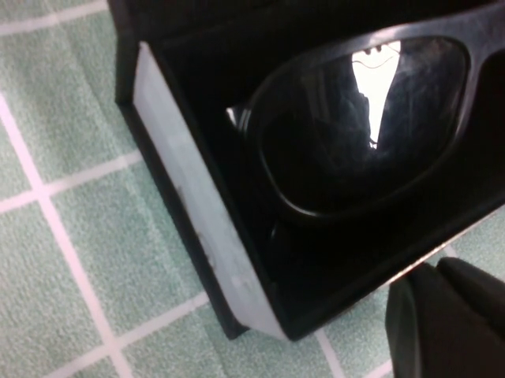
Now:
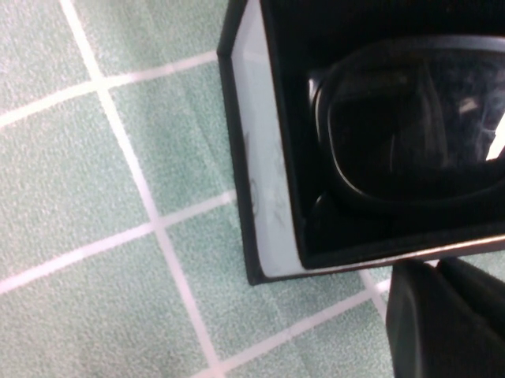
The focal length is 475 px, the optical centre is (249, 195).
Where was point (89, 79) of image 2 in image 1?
out of view
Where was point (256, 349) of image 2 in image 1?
[155, 322]
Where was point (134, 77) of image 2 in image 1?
[13, 29]
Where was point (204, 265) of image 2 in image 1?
[97, 236]
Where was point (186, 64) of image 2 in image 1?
[74, 15]
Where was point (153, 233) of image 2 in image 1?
[37, 202]
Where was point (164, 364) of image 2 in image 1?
[51, 343]
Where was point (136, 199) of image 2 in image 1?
[17, 165]
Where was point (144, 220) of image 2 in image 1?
[25, 188]
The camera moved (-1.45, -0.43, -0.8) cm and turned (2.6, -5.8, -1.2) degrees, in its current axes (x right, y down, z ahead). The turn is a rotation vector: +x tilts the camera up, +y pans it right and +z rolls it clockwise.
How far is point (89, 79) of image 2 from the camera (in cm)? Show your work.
In image 1: out of view, so can't triangulate
Estimated depth: about 14.4 cm
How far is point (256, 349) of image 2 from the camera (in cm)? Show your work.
In image 1: (155, 322)
Lens distortion: small
Corrected for the turn = (155, 322) rotated by (-2.6, 5.8, 1.2) degrees = (200, 342)
Shift in x = 200 - 256 = -56 px
Pixels from centre = 200 - 249 = -49 px
Depth = (focal length * move right - pixels from centre * move ahead) / shift = (475 * (-1.45) - (-49) * (-0.8)) / (-56) = (-688.75 - 39.2) / (-56) = -727.95 / (-56) = 13.0 cm
